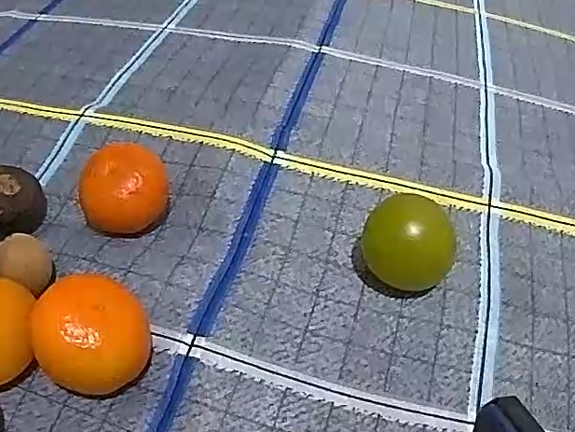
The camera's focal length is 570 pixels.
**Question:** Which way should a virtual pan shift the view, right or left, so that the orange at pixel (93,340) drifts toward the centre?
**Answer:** left

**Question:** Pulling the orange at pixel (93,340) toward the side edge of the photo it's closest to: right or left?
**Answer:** left

